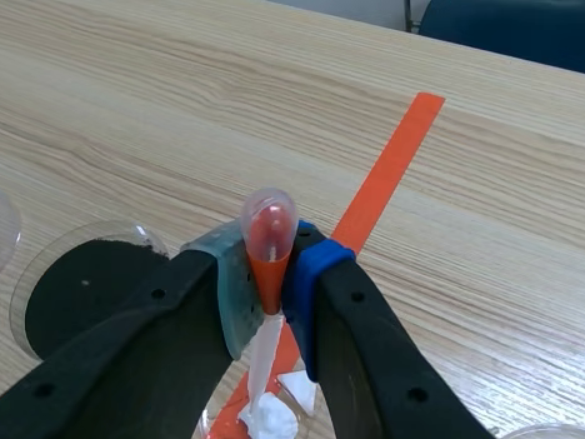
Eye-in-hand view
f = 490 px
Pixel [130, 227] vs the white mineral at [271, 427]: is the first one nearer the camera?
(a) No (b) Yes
(a) No

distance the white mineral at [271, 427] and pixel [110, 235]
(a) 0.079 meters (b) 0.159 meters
(b) 0.159 meters

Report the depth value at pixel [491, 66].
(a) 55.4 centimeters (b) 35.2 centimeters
(b) 35.2 centimeters

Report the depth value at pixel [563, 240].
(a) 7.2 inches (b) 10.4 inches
(b) 10.4 inches

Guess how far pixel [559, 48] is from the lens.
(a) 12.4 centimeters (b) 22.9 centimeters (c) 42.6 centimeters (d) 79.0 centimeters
(d) 79.0 centimeters

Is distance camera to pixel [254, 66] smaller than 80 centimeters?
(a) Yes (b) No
(a) Yes

